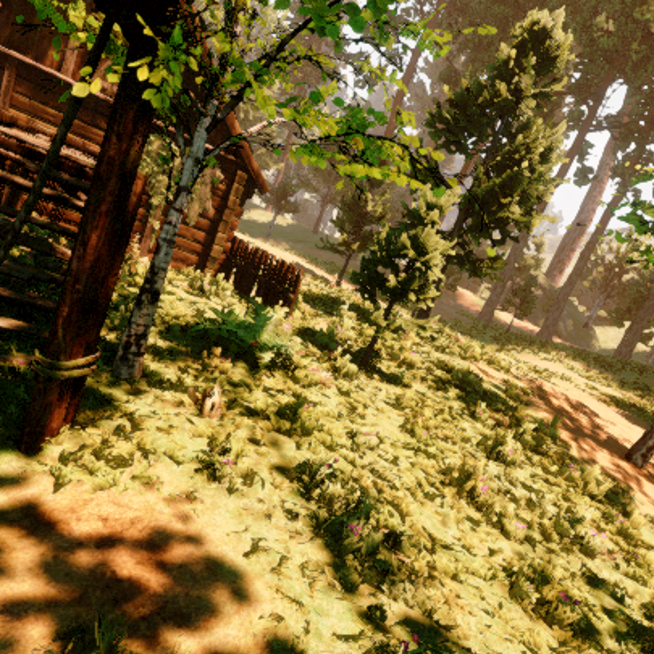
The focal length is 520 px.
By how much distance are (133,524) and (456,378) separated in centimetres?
896

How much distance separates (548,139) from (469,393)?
7304 mm

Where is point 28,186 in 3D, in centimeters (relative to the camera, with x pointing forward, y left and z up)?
(587, 332, 153)

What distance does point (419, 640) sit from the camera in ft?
10.5

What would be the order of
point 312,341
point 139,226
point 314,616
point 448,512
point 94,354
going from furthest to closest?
point 139,226 > point 312,341 > point 448,512 > point 94,354 > point 314,616

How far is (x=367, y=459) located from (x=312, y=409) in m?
0.89

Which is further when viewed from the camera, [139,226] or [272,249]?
[272,249]

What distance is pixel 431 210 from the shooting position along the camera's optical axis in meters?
9.50

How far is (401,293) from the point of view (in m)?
9.43

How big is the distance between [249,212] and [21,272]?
5425 cm

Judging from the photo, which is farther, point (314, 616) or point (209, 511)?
point (209, 511)

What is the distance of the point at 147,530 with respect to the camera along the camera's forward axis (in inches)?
133

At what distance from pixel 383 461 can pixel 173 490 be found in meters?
2.79

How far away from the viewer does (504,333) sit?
31294mm

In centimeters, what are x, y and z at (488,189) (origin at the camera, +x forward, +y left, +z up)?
(1333, -398, 331)

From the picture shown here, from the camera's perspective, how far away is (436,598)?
3.84 m

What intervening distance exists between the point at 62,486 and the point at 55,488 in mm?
44

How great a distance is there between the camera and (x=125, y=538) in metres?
3.26

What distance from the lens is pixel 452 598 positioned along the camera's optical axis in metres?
3.91

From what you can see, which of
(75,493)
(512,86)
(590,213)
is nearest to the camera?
(75,493)

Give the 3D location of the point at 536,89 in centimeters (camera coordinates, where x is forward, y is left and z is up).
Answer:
(1488, -566, 630)

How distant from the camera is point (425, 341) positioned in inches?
561

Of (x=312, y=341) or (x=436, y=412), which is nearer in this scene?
(x=436, y=412)
